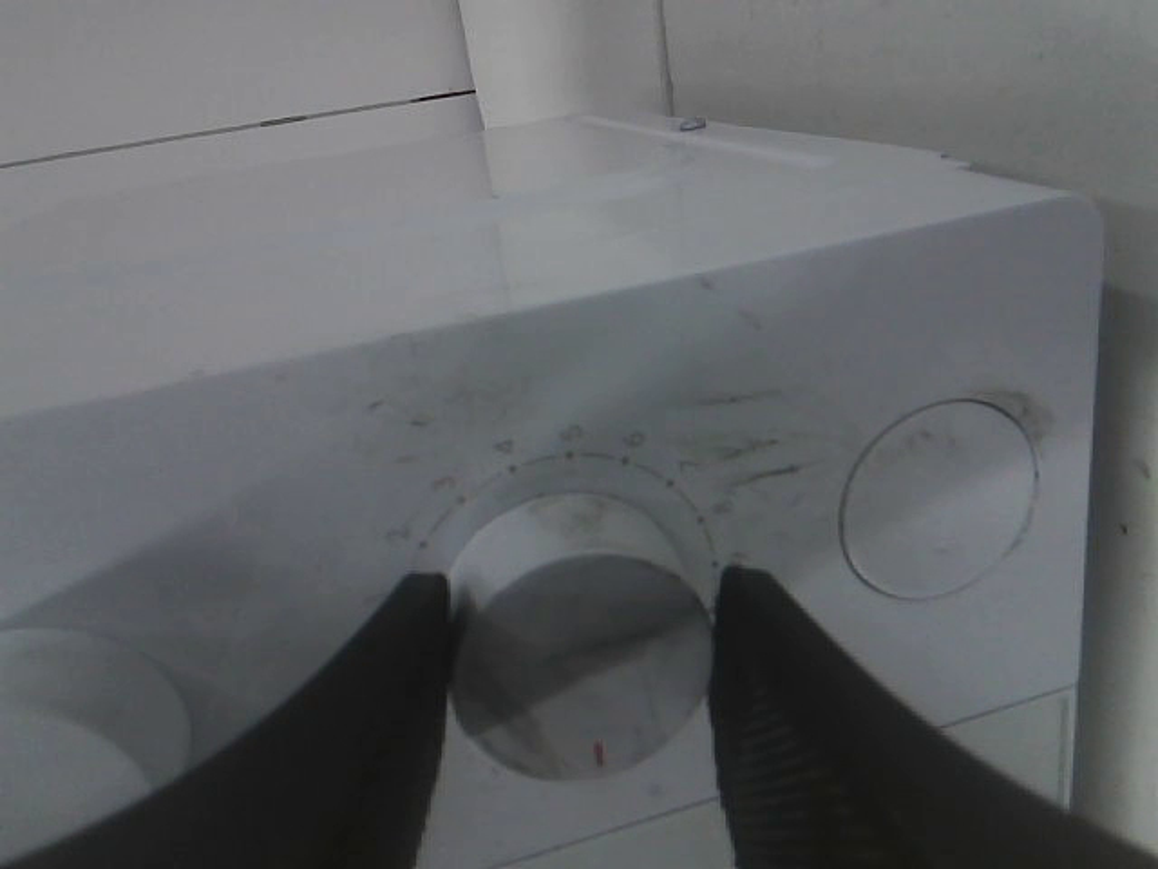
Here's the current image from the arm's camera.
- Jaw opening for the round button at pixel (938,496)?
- Just about 35 mm.
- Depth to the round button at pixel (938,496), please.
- Around 150 mm.
